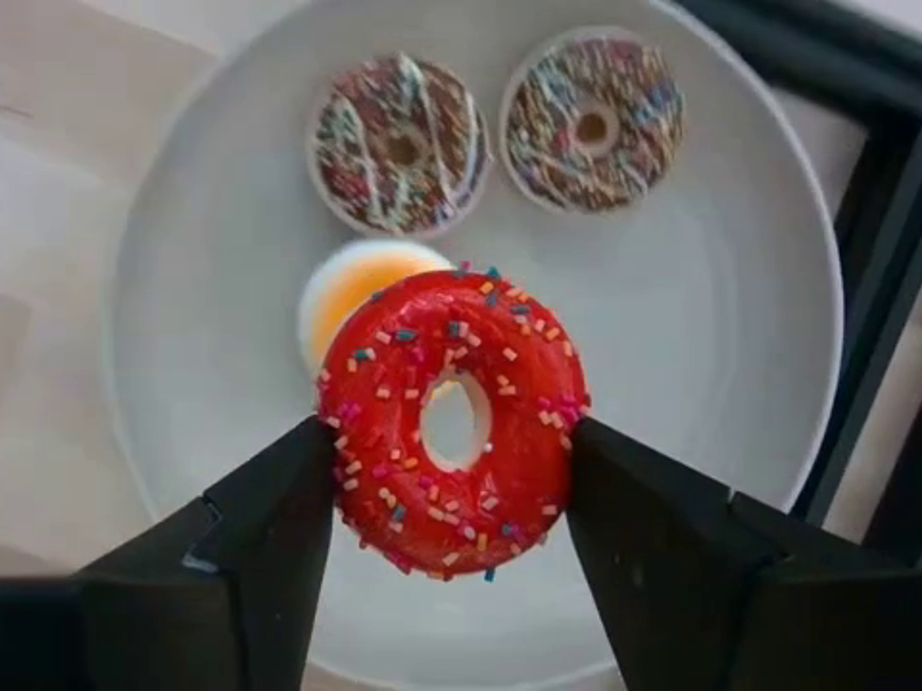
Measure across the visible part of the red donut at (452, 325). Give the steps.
True size ≈ 4.1 cm
Opposite edges: (338, 448), (589, 400)
Apparent size = √((589 − 338)² + (448 − 400)²) = 256 px
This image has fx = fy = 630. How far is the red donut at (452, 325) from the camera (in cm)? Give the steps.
Distance from the camera = focal length × true size / apparent size = 630 × 4.1 / 256 = 10.1 cm
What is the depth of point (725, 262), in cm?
18.0
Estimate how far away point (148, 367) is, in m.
0.17
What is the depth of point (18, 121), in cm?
18.0
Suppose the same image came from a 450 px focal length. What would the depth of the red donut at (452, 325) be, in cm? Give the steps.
Distance from the camera = focal length × true size / apparent size = 450 × 4.1 / 256 = 7.2 cm
